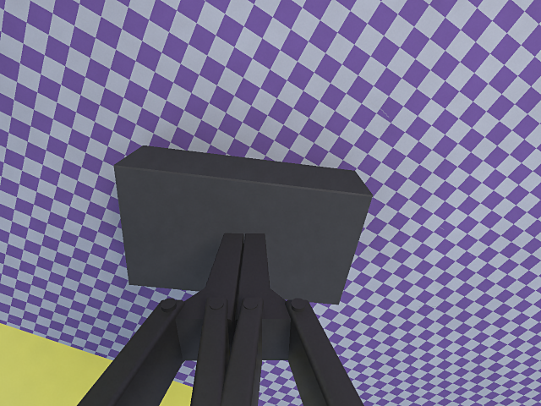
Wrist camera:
[INFO] end-effector offset to the box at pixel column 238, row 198: 4 mm left; 19 mm up; 19 mm forward
[INFO] forward gap from fingertips along the approach axis to the spot at pixel column 337, row 101: 55 mm
[INFO] lateral correction for the spot at pixel column 126, row 337: Left
[INFO] wrist-cam gripper alignment to the spot at pixel column 112, row 194: 90 mm left; 3 mm up
[INFO] pre-approach end effector alignment for the spot at pixel column 337, row 101: 51 mm right; 61 mm up
